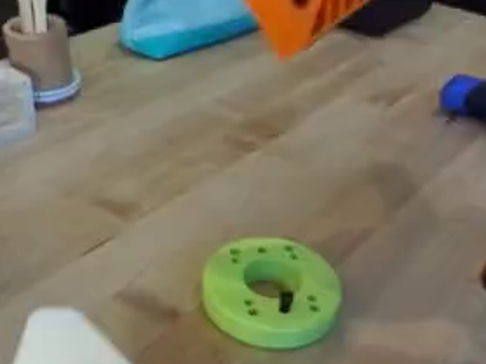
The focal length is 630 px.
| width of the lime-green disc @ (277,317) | 8.7 cm |
